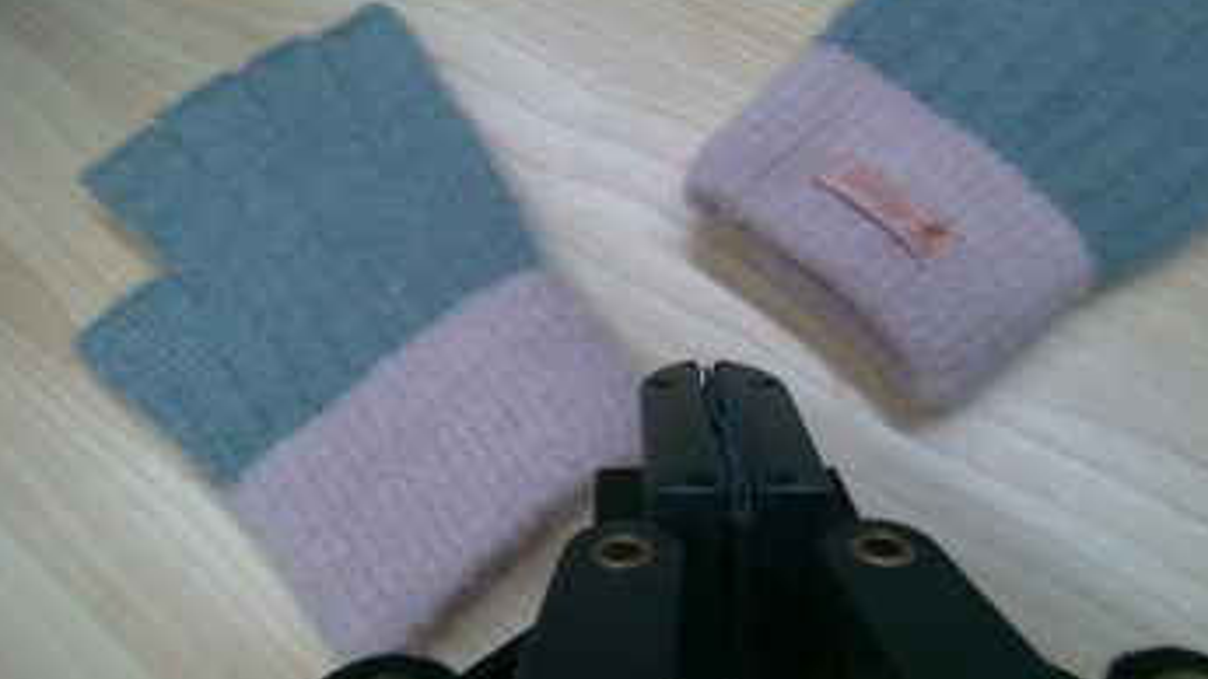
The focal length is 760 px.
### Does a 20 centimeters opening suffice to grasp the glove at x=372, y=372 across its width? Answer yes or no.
yes

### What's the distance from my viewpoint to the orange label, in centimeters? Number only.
16.9

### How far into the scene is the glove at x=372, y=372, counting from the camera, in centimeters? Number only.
17.4

